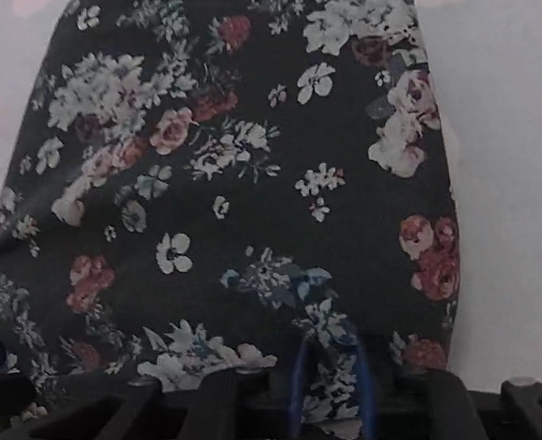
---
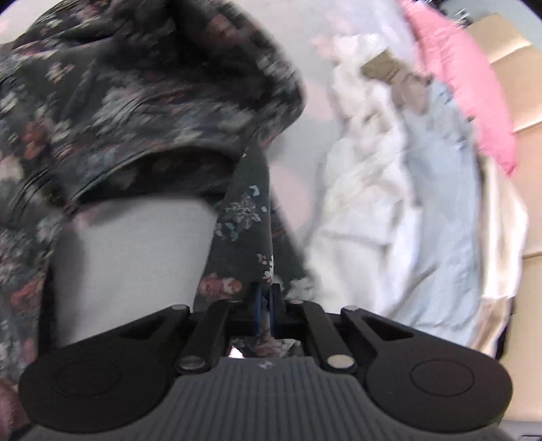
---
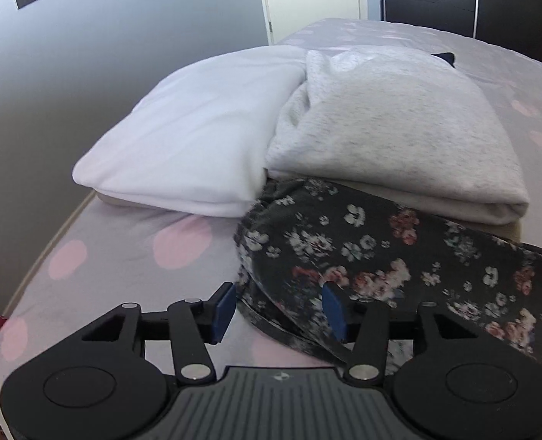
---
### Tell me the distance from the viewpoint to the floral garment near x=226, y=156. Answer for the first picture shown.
Maybe 19.4 cm.

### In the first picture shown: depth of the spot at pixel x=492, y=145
22.8 cm.

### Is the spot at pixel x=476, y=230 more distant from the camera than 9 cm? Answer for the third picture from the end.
yes

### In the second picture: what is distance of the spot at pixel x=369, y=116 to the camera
Somewhere near 27.9 cm.

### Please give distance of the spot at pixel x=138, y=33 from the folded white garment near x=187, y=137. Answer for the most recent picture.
roughly 131.8 cm

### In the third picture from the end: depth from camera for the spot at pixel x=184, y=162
Looks like 20.0 cm.

